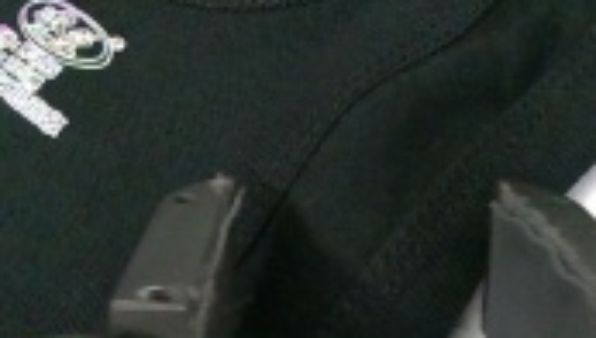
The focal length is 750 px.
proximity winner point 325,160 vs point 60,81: point 325,160
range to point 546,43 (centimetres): 12
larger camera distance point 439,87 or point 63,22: point 63,22
